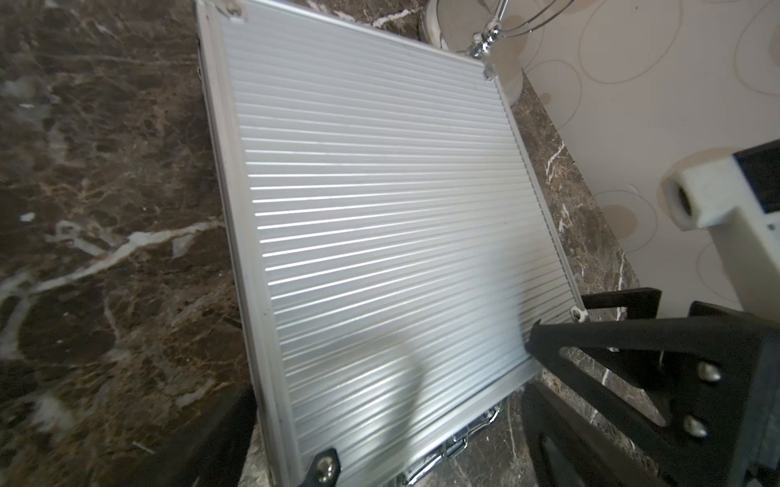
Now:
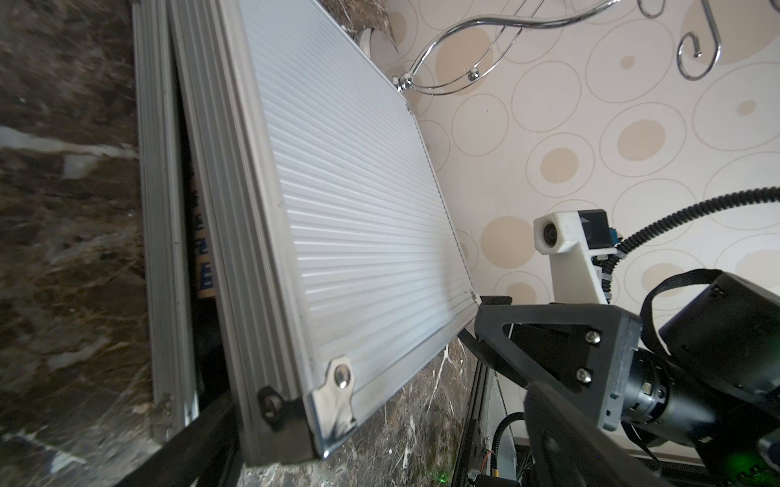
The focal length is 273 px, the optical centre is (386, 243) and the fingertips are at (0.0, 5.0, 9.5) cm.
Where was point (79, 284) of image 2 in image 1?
[190, 339]
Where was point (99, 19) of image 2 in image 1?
[184, 124]
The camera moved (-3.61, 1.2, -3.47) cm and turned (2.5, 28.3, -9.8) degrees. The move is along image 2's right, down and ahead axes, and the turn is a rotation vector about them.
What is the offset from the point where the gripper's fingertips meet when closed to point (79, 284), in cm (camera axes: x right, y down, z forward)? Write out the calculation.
In image 1: (190, 339)
Lens distortion: small
With the camera's turn undone = (190, 339) rotated by (-2.5, -28.3, 9.8) degrees = (-224, 361)
Shift in x = -224 − 79 = -303 px
Pixels from centre = -224 − 386 = -610 px
Depth = (focal length × move right − pixels from centre × move ahead) ÷ shift = (273 × (-3.61) − (-610) × (-3.47)) ÷ (-303) = (-985.53 − 2116.7) ÷ (-303) = -3102.23 ÷ (-303) = 10.2 cm
Right of the camera = (x − centre x) × depth ÷ focal length = (79 − 386) × 10.2 ÷ 273 = -11.5 cm
Down from the camera = (y − centre y) × depth ÷ focal length = (284 − 243) × 10.2 ÷ 273 = 1.5 cm
Offset = (right, down, depth) − fingertips = (-11.5, 1.5, 10.2) − (0.0, 5.0, 9.5) = (-11.5, -3.5, 0.7) cm
If I closed now, would that point be between the fingertips? no
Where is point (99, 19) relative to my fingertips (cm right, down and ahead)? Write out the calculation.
In image 1: (184, 124)
Lens distortion: small
With the camera's turn undone = (184, 124) rotated by (-2.5, -28.3, 9.8) degrees = (-117, -24)
Shift in x = -117 − 99 = -216 px
Pixels from centre = -117 − 386 = -503 px
Depth = (focal length × move right − pixels from centre × move ahead) ÷ shift = (273 × (-3.61) − (-503) × (-3.47)) ÷ (-216) = (-985.53 − 1745.41) ÷ (-216) = -2730.94 ÷ (-216) = 12.6 cm
Right of the camera ≈ -13.3 cm
Down from the camera ≈ -9.7 cm
Offset = (right, down, depth) − fingertips = (-13.3, -9.7, 12.6) − (0.0, 5.0, 9.5) = (-13.3, -14.7, 3.1) cm
If I closed now, would that point be between the fingertips? no
